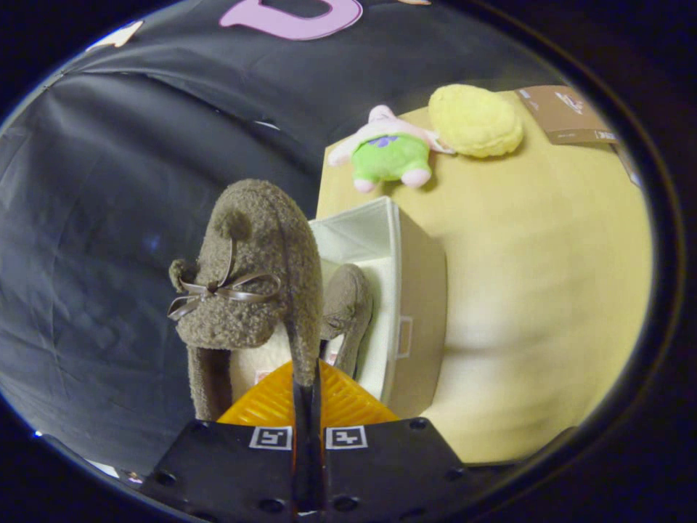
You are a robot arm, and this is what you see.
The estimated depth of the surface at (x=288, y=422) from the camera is 7.4 cm.
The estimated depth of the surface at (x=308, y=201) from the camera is 83.6 cm.
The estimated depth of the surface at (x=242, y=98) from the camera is 50.8 cm.
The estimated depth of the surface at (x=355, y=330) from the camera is 31.8 cm.
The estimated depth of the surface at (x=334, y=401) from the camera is 9.3 cm.
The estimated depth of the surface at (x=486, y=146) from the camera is 26.8 cm.
